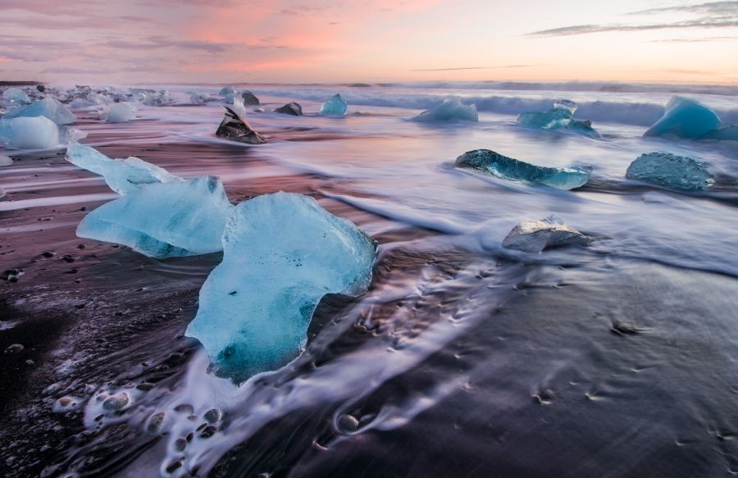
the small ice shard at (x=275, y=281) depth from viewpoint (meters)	1.58
